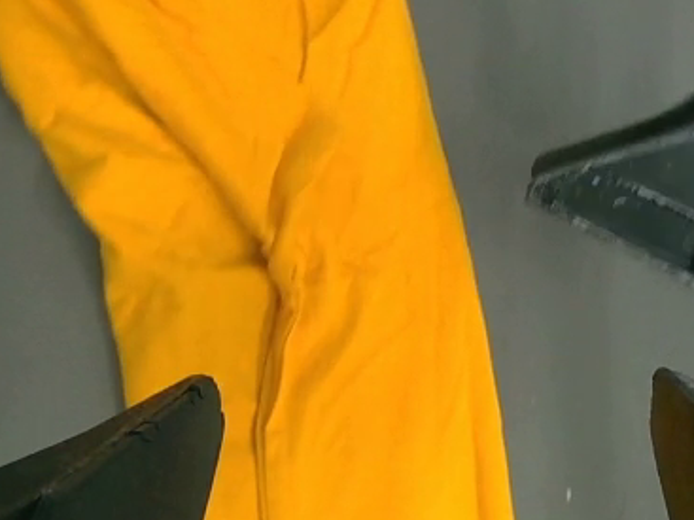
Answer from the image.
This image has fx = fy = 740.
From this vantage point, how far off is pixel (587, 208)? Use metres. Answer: 0.289 metres, roughly.
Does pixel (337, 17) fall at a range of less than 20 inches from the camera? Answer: Yes
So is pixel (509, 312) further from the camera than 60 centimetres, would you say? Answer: No
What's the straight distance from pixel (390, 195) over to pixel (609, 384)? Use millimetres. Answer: About 199 millimetres, straight-line.
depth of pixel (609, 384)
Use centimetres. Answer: The camera is 43.2 centimetres from pixel (609, 384).
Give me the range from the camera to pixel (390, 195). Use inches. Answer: Around 13.3 inches.
